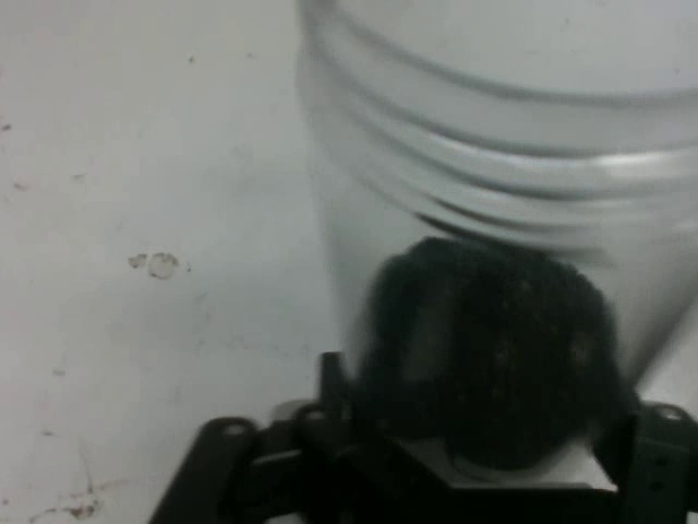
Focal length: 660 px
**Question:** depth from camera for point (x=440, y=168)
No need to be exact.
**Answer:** 29 cm

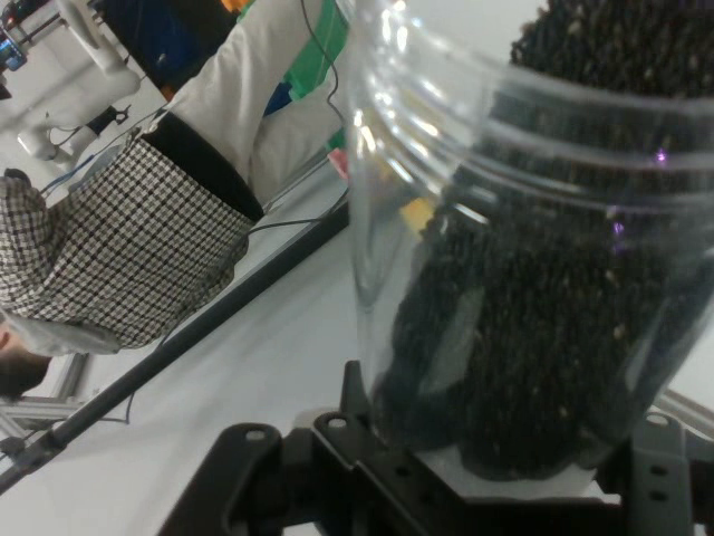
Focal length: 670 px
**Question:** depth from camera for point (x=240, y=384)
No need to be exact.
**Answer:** 172 cm

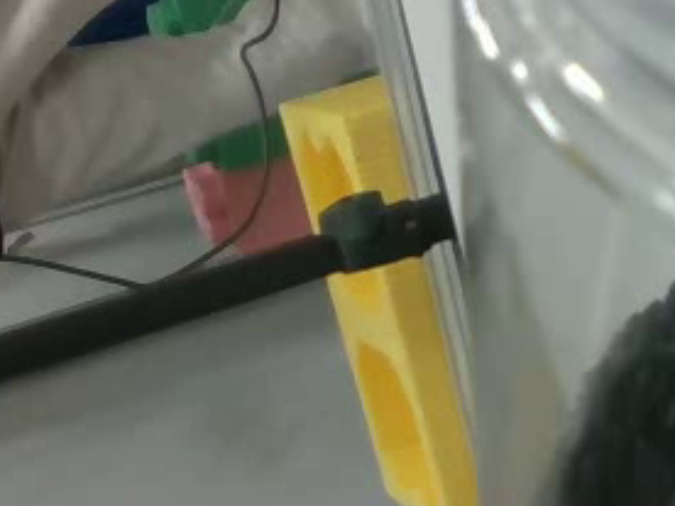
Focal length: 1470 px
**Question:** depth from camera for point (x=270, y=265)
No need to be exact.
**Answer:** 76 cm

